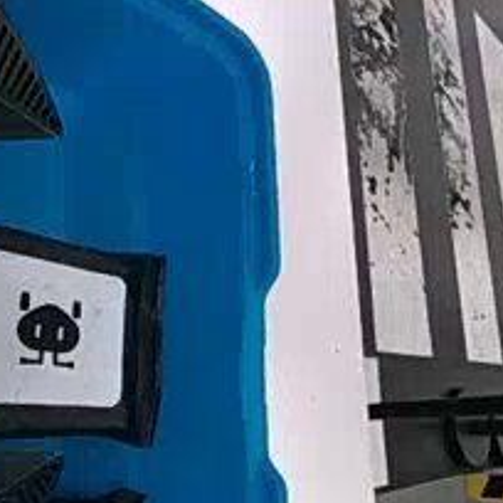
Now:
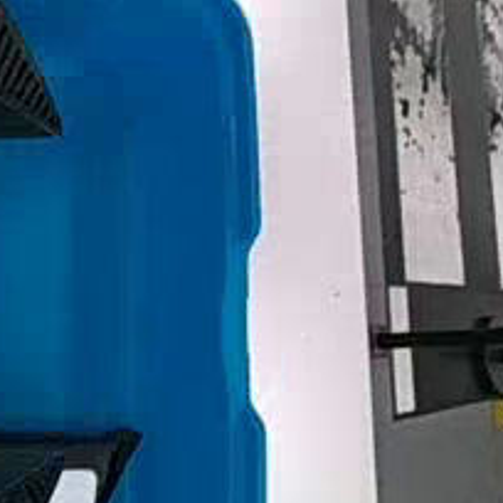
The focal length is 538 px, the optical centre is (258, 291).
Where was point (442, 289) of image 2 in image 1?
[412, 361]
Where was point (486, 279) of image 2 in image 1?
[453, 351]
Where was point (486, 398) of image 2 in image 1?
[458, 472]
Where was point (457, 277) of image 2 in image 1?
[425, 349]
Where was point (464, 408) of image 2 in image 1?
[437, 482]
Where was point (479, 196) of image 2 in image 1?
[443, 270]
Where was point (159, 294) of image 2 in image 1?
[167, 340]
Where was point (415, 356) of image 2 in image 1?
[387, 428]
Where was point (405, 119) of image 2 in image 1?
[373, 196]
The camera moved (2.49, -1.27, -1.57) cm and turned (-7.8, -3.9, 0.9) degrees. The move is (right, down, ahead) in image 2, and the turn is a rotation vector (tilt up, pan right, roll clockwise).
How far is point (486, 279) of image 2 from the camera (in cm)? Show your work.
Match in image 1: (453, 351)
Lens distortion: small
Without the rotation = (453, 351) rotated by (7.8, 3.9, -0.9) degrees = (495, 275)
Disparity in x = 495 − 486 = 9 px, too small to triangulate
Depth by eye ≈ 225.8 cm
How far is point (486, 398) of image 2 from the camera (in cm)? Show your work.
Match in image 1: (458, 472)
Lens distortion: small
Without the rotation = (458, 472) rotated by (7.8, 3.9, -0.9) degrees = (495, 394)
Disparity in x = 495 − 486 = 9 px, too small to triangulate
Depth by eye ≈ 213.6 cm
